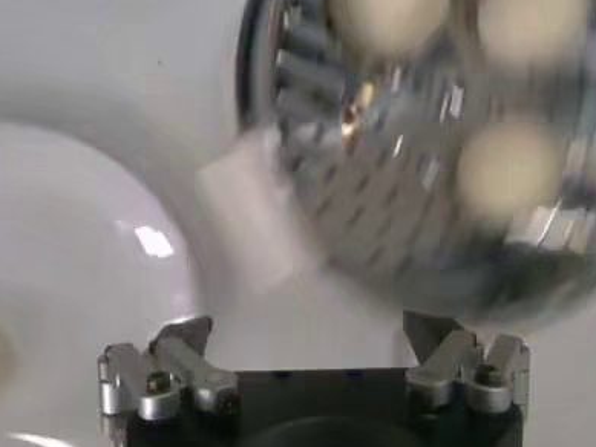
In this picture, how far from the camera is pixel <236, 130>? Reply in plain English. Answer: The range from the camera to pixel <236, 130> is 46.3 cm.
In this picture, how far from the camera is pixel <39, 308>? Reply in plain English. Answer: The range from the camera to pixel <39, 308> is 43.9 cm.
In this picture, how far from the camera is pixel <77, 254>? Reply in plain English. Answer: The range from the camera to pixel <77, 254> is 43.8 cm.
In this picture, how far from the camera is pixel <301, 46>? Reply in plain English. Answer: The range from the camera to pixel <301, 46> is 31.8 cm.
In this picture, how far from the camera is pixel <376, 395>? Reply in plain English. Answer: The range from the camera to pixel <376, 395> is 15.5 cm.
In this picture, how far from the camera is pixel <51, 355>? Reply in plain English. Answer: The range from the camera to pixel <51, 355> is 44.9 cm.
